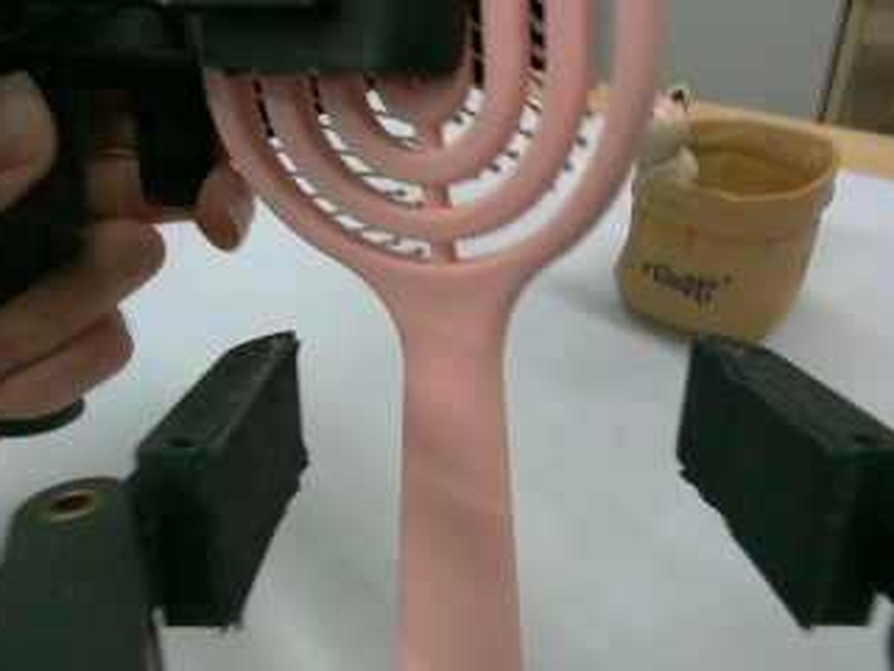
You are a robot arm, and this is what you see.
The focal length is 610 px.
### Which is at less depth: the pink hairbrush seen at column 356, row 135 or the small tan basket seen at column 711, row 272?
The pink hairbrush.

### I need the width of the small tan basket seen at column 711, row 272.
7.3 cm.

